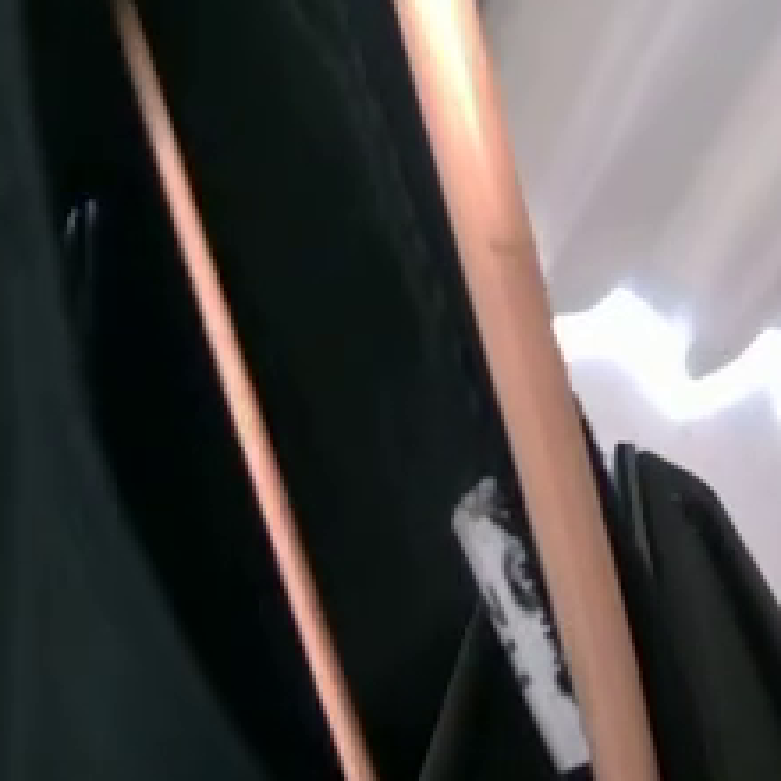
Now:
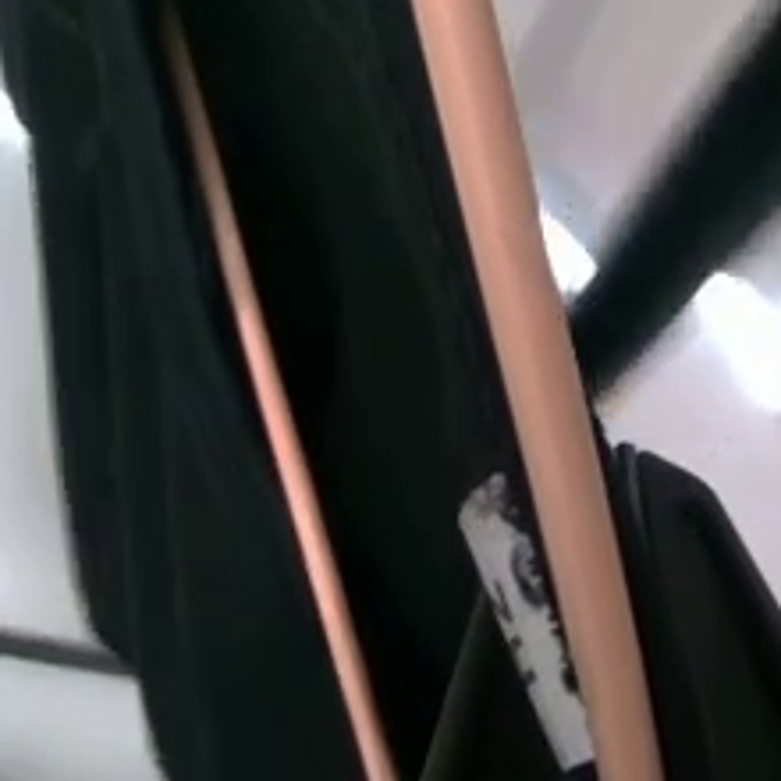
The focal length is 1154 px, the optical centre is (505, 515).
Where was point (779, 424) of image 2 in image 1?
[686, 434]
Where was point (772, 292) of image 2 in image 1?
[668, 309]
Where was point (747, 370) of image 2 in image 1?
[651, 384]
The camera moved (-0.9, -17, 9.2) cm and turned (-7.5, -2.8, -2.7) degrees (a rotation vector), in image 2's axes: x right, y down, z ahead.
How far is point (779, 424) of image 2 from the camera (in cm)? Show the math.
Match in image 1: (686, 434)
Lens distortion: small
Without the rotation = (686, 434) rotated by (7.5, 2.8, 2.7) degrees = (755, 289)
Shift in y = 289 - 424 = -135 px
Pixels from centre = 289 - 515 = -226 px
Depth = (focal length × move down - pixels from centre × move ahead) / shift = (1154 × (-17) - (-226) × 9.2) / (-135) = (-19618 - (-2079.2)) / (-135) = -17538.8 / (-135) = 129.9 cm
